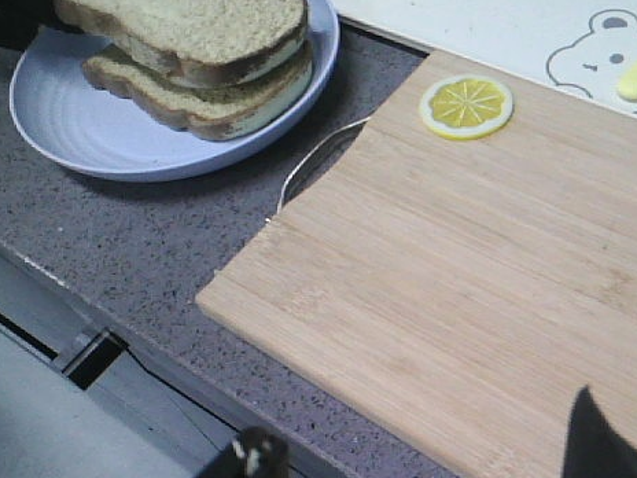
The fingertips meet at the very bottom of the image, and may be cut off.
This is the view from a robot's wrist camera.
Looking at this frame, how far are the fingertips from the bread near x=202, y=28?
That's about 0.39 metres.
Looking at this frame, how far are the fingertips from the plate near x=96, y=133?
That's about 0.43 metres.
